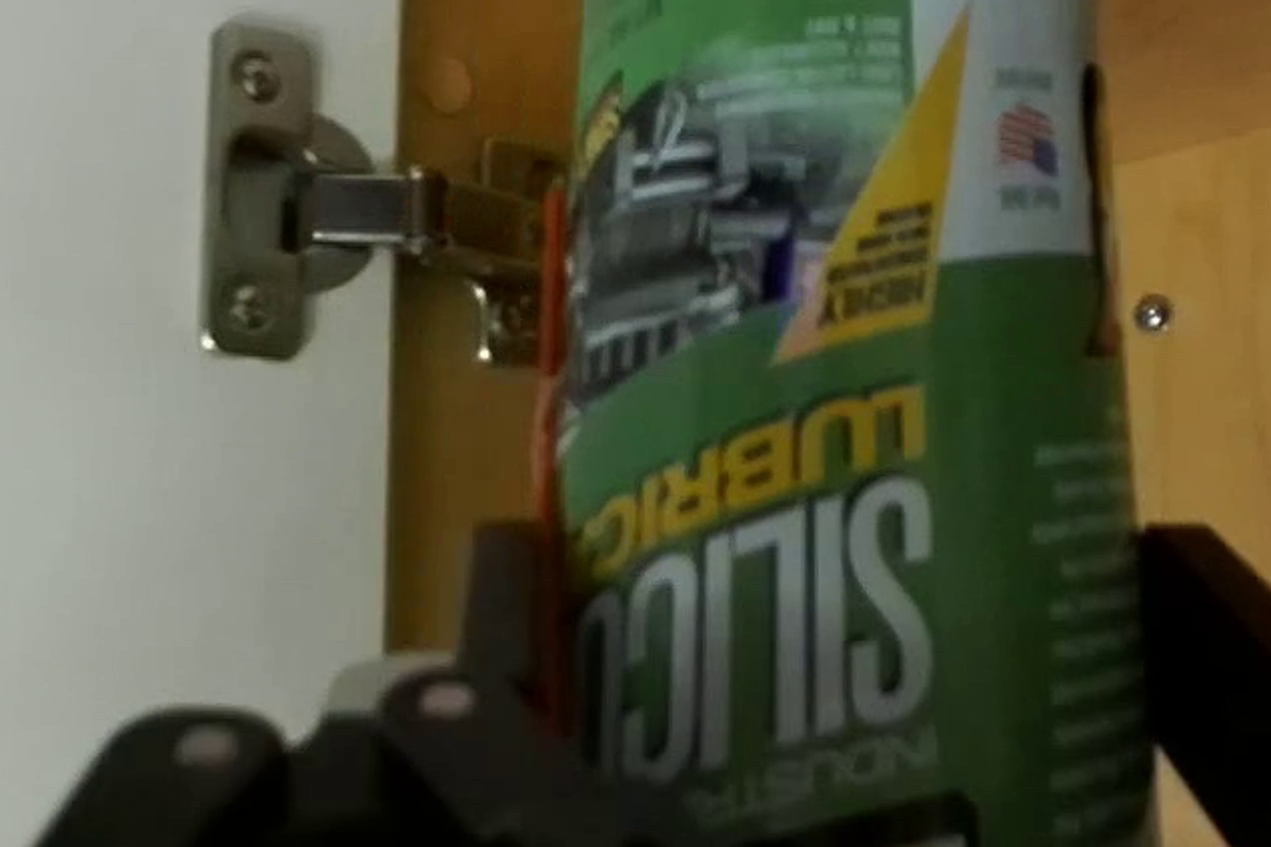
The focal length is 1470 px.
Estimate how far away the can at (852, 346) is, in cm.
15.4
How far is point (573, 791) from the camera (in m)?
0.102
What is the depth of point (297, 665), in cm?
28.0
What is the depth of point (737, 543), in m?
0.141
